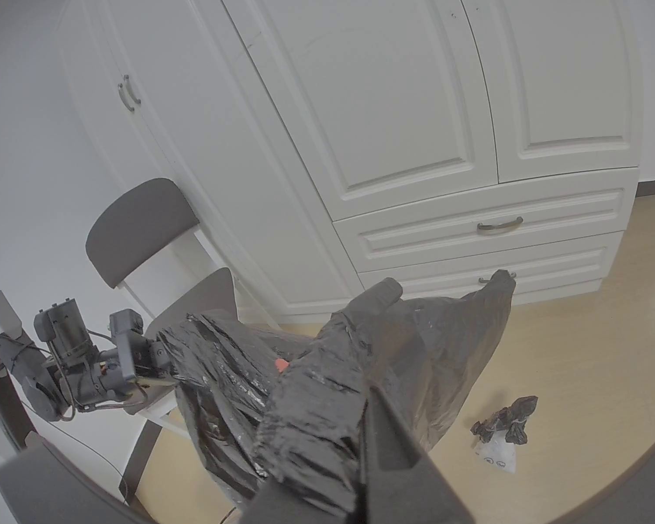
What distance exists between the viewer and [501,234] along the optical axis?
1.476 ft

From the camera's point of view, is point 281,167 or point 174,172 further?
point 174,172

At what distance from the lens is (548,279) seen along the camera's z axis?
479 mm

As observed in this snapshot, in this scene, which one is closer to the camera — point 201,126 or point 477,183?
point 477,183

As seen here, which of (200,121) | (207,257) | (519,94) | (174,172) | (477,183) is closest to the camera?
(519,94)

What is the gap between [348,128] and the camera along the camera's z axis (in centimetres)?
41.2

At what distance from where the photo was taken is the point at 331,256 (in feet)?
2.159

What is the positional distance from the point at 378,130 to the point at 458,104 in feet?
0.525

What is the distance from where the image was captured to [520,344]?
49.9 cm

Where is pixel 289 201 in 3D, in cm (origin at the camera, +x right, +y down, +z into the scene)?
(-9.9, -15.4, 56.9)

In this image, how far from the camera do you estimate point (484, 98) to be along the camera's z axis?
0.294 meters

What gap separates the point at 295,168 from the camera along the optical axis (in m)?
0.503

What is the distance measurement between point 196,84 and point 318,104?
1.029 ft

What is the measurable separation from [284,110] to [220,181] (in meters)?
0.276

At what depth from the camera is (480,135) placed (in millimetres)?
340

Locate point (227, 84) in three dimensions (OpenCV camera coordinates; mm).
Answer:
(-229, -387, 403)

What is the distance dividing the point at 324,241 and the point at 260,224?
195 mm

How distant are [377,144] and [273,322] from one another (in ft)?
2.589

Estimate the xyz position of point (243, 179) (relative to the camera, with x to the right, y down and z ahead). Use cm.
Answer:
(-22.1, -21.5, 56.0)

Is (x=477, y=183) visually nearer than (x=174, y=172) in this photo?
Yes

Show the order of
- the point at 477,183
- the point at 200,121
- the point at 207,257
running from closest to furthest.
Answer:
the point at 477,183 < the point at 200,121 < the point at 207,257

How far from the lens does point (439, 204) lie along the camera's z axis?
45.7cm

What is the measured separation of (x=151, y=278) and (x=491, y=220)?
1217 millimetres
